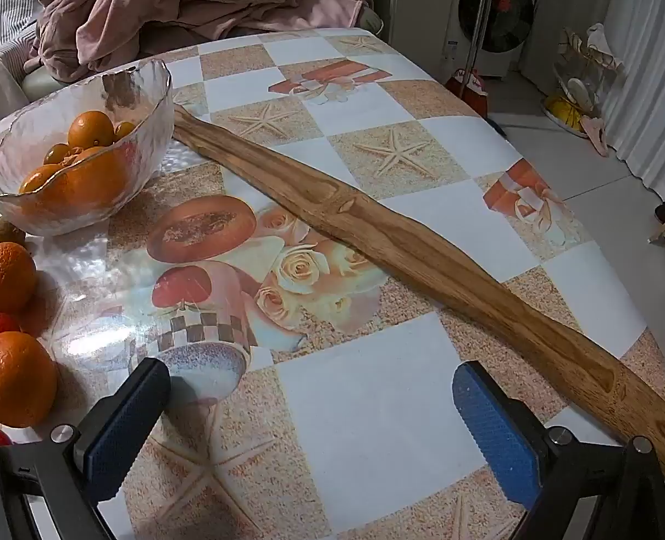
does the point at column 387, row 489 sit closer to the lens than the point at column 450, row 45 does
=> Yes
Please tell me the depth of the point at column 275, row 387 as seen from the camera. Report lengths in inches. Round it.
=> Roughly 4 inches.
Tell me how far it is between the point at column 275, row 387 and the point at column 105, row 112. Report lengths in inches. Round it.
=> Around 9 inches, point to point.
